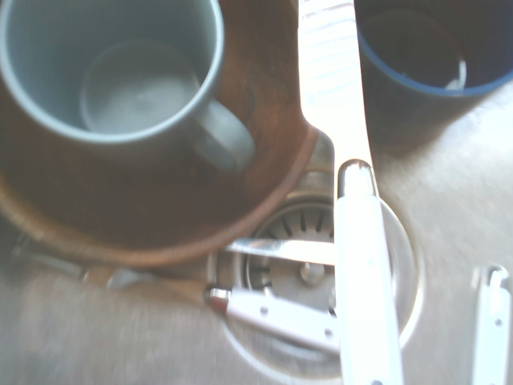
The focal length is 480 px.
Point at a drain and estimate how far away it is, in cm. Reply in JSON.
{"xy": [312, 269], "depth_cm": 27.9}
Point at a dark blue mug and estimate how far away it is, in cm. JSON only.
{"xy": [426, 88], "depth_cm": 19.6}
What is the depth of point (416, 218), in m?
0.278
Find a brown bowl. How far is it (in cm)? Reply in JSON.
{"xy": [161, 212], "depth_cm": 26.9}
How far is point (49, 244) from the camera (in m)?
0.222
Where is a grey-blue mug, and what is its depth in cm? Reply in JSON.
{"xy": [128, 88], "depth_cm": 26.5}
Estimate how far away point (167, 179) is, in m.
0.274
